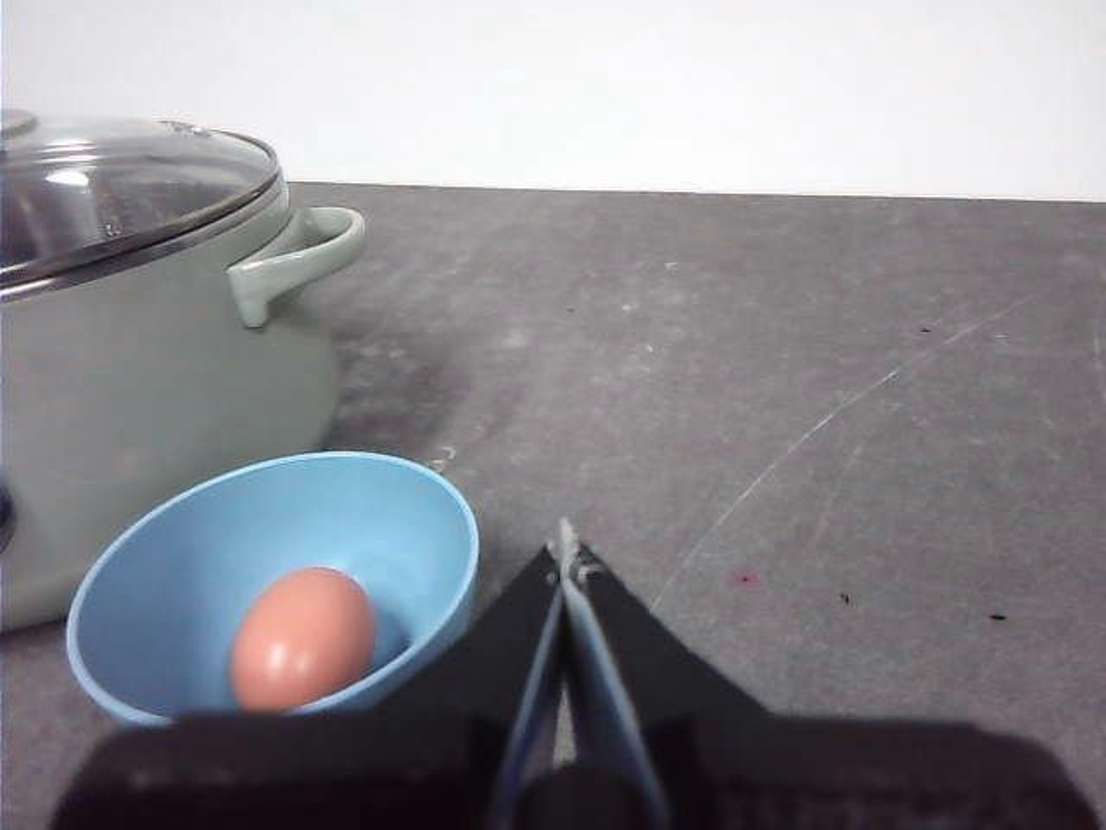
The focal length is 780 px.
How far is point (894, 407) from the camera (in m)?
0.408
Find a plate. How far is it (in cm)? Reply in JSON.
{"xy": [417, 521], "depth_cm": 28.5}
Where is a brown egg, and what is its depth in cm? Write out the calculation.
Position in the image: (306, 638)
Endpoints: (234, 639), (375, 639)
Span in pixels = 375 - 234 = 141 px
Real span ≈ 4.3 cm
Distance from the camera = focal length × real span / span in pixels = 780 × 4.3 / 141 = 23.8 cm
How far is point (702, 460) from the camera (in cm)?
37.7
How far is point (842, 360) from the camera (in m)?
0.453
